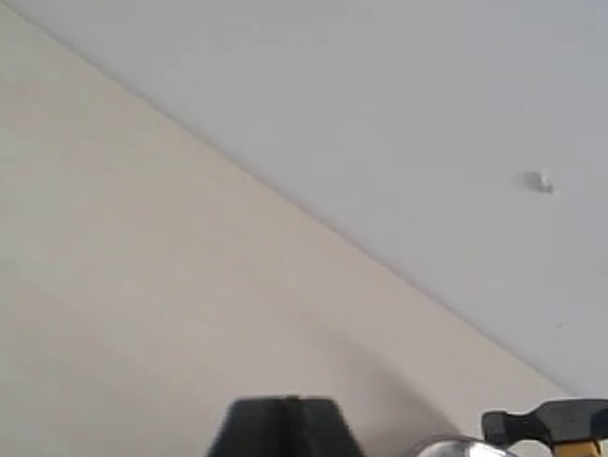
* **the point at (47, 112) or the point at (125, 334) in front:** The point at (125, 334)
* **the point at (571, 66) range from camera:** 24 inches
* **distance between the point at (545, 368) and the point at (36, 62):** 17 inches
